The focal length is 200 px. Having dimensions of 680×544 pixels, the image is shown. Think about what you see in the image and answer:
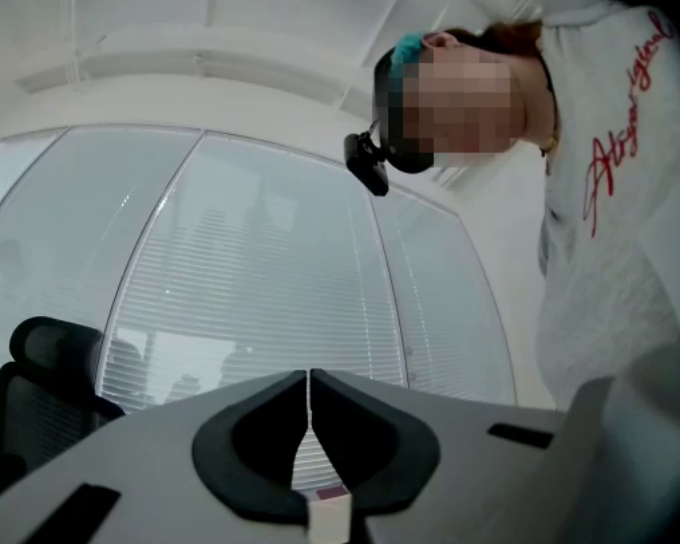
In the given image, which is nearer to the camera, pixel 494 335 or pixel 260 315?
pixel 260 315

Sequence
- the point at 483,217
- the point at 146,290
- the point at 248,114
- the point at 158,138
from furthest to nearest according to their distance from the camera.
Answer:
the point at 483,217, the point at 248,114, the point at 158,138, the point at 146,290

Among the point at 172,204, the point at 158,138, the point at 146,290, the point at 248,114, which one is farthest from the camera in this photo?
the point at 248,114

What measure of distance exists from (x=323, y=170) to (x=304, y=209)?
0.412 m

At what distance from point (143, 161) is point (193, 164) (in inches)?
10.63

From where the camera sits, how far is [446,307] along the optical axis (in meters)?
1.121

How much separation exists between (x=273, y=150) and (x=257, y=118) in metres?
0.441

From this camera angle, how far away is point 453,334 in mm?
1051

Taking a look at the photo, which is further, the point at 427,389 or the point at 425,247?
the point at 425,247

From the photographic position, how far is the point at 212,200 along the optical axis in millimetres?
751

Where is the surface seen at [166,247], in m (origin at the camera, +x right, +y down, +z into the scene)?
(-0.626, -0.097, 0.573)

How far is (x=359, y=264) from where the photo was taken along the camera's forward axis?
963 mm

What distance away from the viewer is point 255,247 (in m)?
0.752

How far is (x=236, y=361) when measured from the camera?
1.777ft

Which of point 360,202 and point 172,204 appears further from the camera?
point 360,202

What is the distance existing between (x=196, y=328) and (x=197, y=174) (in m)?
0.741

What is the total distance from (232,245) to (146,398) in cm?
60.1

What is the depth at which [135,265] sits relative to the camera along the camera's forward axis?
0.488m

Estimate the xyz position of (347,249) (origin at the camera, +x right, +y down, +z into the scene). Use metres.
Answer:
(0.036, -0.107, 0.972)

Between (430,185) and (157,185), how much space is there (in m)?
2.132

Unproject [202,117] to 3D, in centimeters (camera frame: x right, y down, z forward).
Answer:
(-88.6, -107.5, 98.0)

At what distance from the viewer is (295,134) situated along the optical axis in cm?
128.1

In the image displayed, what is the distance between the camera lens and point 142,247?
1.716ft
